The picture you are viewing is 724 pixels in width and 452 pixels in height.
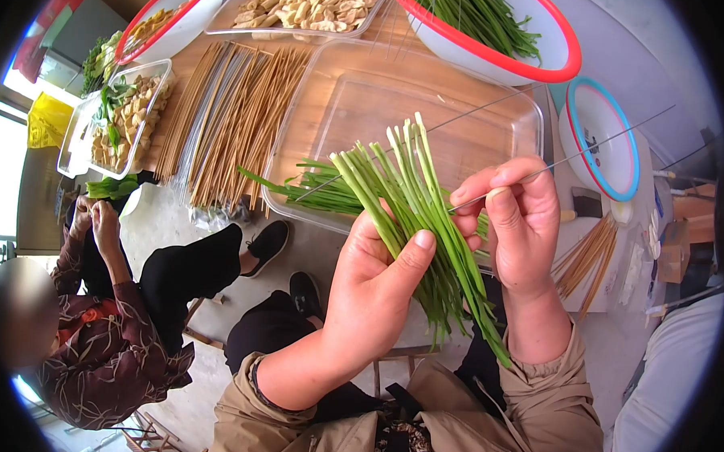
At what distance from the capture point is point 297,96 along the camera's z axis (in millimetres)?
293

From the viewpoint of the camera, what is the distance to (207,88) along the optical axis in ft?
1.170

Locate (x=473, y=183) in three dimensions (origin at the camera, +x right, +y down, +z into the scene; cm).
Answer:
(7.5, -2.8, 15.3)

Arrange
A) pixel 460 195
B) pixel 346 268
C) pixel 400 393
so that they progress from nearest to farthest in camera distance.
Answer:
pixel 460 195
pixel 346 268
pixel 400 393

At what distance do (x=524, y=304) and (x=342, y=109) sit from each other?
13.75 inches

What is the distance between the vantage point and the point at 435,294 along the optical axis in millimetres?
204

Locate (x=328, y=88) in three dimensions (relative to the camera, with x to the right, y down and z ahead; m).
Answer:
(-0.053, -0.220, 0.349)

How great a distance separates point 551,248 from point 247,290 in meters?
0.894

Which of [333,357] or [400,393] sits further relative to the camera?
[400,393]

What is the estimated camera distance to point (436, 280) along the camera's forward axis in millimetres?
196

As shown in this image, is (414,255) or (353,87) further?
(353,87)

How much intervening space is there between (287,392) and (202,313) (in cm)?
84.9

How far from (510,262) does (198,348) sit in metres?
1.175

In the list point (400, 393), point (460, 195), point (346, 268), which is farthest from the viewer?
point (400, 393)

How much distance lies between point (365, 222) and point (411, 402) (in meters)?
0.303

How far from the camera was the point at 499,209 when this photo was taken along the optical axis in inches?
5.71

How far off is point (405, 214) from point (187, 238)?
3.331 ft

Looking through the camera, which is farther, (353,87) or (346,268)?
(353,87)

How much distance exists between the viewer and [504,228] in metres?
0.150

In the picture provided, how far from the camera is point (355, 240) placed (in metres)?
0.175

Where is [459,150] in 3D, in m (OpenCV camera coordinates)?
(0.148, -0.114, 0.342)

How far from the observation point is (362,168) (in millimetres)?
151

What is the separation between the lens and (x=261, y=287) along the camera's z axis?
807 millimetres
